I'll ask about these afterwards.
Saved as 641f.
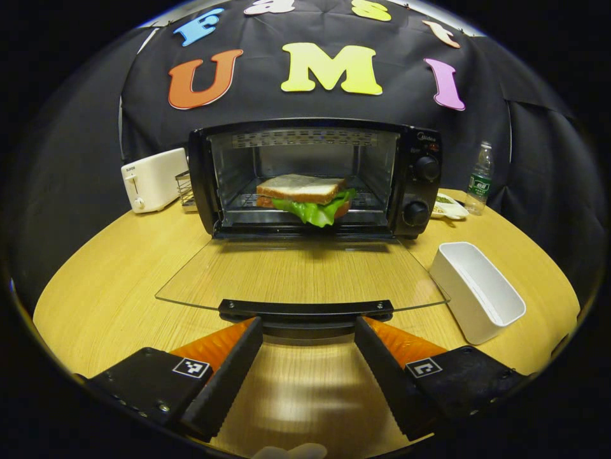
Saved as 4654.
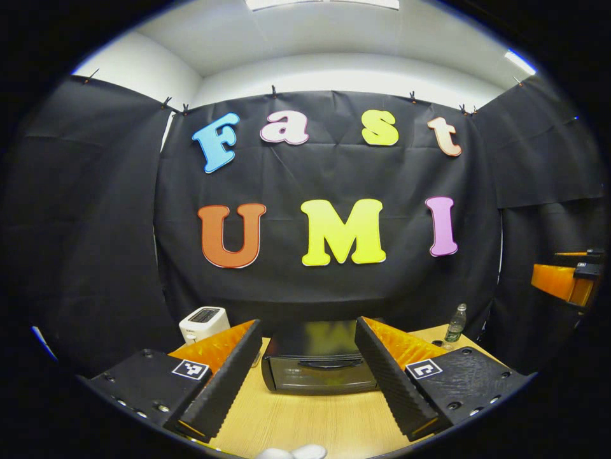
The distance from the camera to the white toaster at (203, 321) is 55 cm.
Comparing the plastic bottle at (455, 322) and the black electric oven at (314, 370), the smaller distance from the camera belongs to the black electric oven.
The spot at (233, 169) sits 81 cm from the camera.
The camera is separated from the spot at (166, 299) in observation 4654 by 76 cm.
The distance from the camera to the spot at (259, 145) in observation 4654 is 81 cm.
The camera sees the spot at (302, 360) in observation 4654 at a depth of 34 cm.
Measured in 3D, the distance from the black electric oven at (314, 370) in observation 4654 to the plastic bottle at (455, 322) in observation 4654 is 46 cm.
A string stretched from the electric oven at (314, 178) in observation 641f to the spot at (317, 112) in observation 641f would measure 39 cm.
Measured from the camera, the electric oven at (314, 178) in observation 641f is 30 cm away.
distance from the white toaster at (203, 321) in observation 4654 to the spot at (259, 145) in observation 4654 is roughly 82 cm
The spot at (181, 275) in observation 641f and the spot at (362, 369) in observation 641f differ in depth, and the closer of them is the spot at (362, 369) in observation 641f.
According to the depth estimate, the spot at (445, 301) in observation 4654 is 73 cm from the camera.
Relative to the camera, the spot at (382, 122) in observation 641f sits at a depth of 20 cm.
